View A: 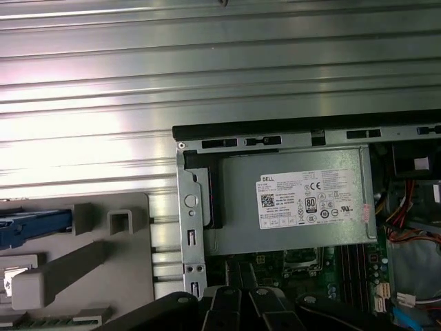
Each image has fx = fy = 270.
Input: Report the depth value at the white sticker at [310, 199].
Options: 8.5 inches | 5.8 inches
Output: 8.5 inches
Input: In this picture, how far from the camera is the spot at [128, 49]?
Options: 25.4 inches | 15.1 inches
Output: 15.1 inches
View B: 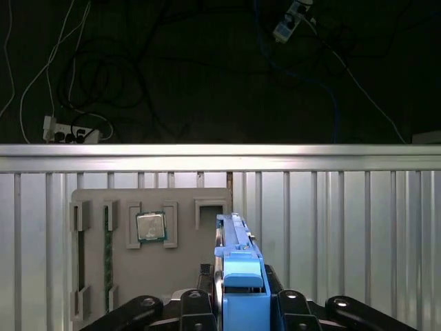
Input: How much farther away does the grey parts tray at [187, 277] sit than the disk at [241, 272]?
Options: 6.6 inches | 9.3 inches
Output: 9.3 inches
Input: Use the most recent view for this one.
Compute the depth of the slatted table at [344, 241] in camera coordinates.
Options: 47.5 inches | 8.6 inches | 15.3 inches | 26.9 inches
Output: 15.3 inches
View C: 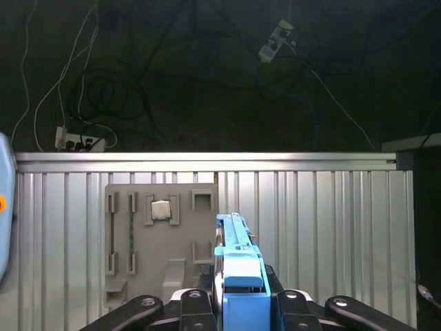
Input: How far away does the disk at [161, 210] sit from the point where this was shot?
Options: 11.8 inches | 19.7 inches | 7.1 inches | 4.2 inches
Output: 19.7 inches
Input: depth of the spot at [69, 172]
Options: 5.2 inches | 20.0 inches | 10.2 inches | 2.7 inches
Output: 20.0 inches
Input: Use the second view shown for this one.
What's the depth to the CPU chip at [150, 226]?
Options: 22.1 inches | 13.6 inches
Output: 13.6 inches
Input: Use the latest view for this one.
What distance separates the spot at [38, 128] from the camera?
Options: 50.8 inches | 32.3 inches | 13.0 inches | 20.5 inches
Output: 50.8 inches
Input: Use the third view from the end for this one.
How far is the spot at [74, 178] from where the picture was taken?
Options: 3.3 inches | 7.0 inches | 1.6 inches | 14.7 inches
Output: 14.7 inches
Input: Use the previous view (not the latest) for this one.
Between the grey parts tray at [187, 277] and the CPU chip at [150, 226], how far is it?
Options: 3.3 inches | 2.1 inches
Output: 3.3 inches
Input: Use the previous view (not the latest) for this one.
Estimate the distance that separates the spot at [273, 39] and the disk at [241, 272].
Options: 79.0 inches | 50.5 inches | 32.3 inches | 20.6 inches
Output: 50.5 inches
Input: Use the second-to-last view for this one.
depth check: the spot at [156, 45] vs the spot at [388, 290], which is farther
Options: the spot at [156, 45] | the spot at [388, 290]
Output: the spot at [156, 45]
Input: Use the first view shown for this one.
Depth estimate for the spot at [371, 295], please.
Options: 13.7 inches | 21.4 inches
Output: 13.7 inches
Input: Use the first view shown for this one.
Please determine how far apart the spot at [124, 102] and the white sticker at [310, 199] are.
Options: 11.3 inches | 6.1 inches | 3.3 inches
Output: 11.3 inches
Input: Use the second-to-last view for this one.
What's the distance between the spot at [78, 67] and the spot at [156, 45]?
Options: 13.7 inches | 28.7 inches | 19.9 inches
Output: 13.7 inches
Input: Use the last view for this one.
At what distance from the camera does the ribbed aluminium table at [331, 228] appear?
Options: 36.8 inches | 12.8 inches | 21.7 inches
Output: 21.7 inches
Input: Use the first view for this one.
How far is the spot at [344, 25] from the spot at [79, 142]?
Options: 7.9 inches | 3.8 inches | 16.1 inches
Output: 16.1 inches
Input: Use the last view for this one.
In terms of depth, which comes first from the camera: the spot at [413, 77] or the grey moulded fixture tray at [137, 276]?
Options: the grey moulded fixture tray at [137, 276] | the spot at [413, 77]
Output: the grey moulded fixture tray at [137, 276]
